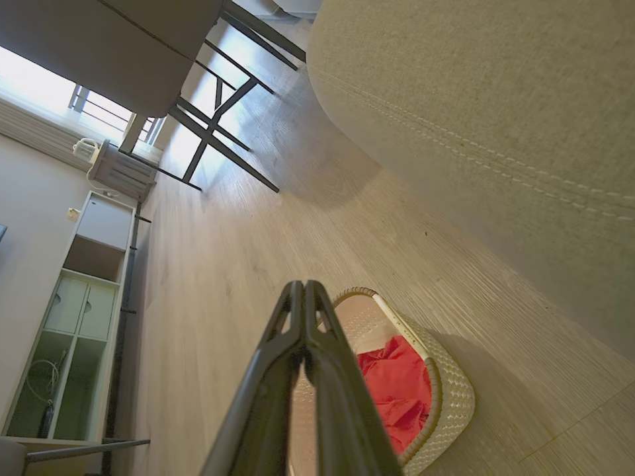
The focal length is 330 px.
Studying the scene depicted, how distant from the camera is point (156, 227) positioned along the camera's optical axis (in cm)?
248.0

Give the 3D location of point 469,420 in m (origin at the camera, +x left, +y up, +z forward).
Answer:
(-0.198, -0.239, 0.433)

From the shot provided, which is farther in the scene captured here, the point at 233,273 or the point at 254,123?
the point at 254,123

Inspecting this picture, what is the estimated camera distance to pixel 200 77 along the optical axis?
2947 mm

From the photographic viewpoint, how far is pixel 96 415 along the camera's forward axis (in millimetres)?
1386

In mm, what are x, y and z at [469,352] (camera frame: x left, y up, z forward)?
(-215, -162, 474)

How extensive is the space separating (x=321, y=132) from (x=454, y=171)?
82.8 centimetres

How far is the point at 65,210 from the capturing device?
268.8 centimetres

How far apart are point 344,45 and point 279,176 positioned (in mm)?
803

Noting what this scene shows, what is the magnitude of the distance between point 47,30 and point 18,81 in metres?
3.346

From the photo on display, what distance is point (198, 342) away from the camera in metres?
1.205

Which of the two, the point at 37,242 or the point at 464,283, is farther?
the point at 37,242

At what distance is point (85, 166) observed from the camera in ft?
10.590

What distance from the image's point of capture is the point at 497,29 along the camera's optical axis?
190 mm

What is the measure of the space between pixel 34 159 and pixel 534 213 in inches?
159.20

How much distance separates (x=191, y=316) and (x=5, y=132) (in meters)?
3.164

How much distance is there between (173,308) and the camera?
1.539 metres

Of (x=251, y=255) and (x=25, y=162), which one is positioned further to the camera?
(x=25, y=162)

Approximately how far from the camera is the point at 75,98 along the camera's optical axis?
3.069m

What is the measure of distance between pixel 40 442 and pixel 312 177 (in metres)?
1.618

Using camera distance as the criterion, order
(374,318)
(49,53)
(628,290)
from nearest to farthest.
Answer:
(628,290), (374,318), (49,53)

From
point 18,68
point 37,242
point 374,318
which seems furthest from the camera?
point 18,68

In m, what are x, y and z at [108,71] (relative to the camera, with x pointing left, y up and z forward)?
(0.521, 0.415, 0.772)
